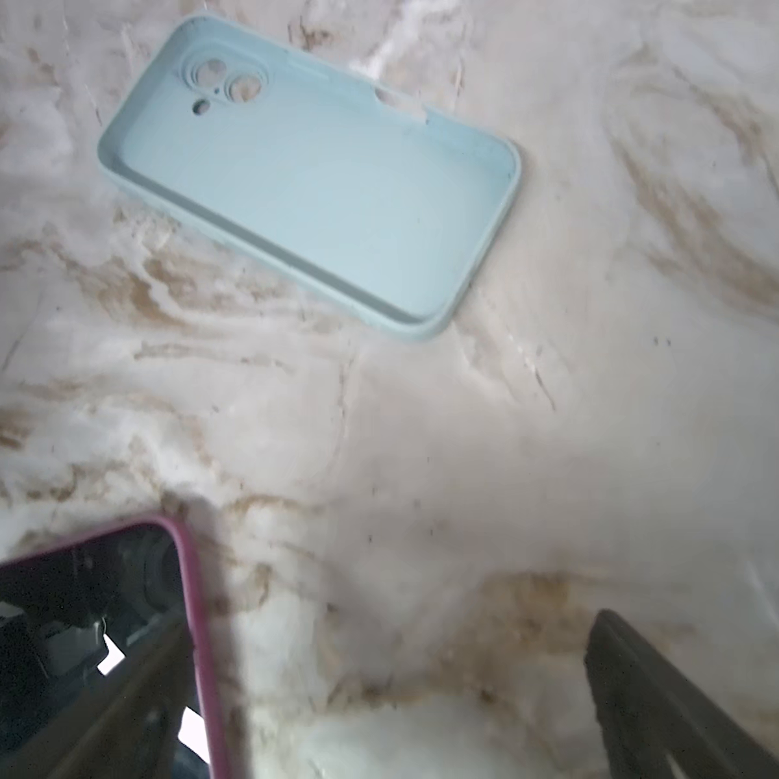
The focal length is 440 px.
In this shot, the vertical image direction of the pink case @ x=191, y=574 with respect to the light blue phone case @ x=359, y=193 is down.
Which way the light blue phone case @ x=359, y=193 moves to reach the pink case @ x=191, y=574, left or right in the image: left.
